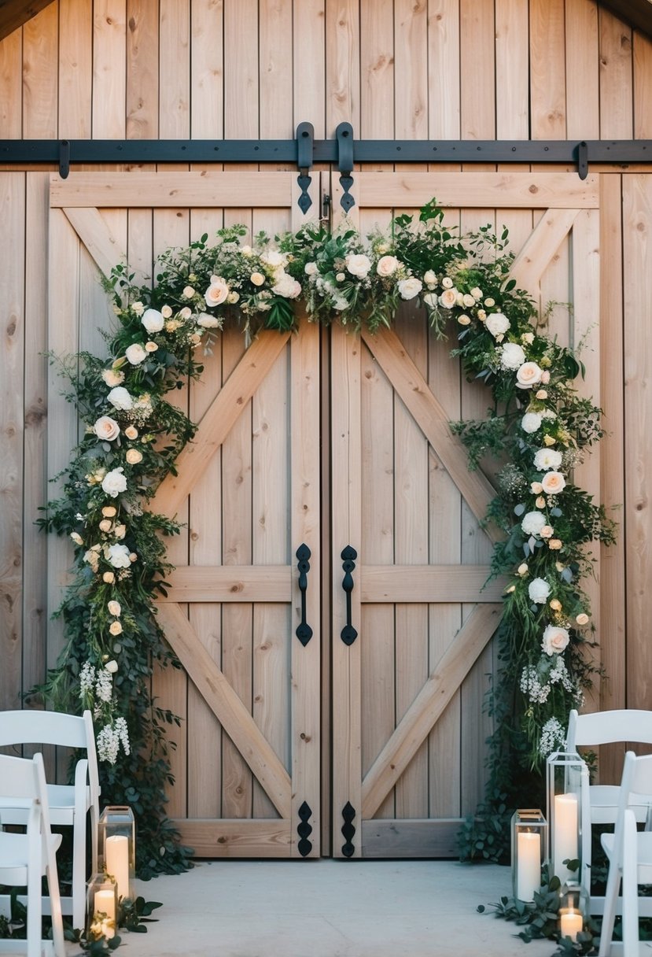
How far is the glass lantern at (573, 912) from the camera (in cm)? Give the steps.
Endpoints: (572, 882), (572, 941)
Physical size: about 19.0 cm
Apparent size = 941 - 882 = 59 px
Focal length: about 970 px
Distance from the camera = focal length * physical size / apparent size = 970 * 19.0 / 59 = 312.4 cm
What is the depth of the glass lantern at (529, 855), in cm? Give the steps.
Endpoints: (529, 809), (529, 903)
Physical size: about 31.9 cm
Apparent size = 903 - 809 = 94 px
Distance from the camera = focal length * physical size / apparent size = 970 * 31.9 / 94 = 329.2 cm
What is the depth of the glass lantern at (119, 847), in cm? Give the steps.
Endpoints: (120, 805), (120, 899)
Physical size: about 30.7 cm
Apparent size = 899 - 805 = 94 px
Distance from the camera = focal length * physical size / apparent size = 970 * 30.7 / 94 = 316.8 cm
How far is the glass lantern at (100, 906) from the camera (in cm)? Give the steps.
Endpoints: (102, 873), (102, 936)
Physical size: about 20.0 cm
Apparent size = 936 - 873 = 63 px
Distance from the camera = focal length * physical size / apparent size = 970 * 20.0 / 63 = 307.9 cm
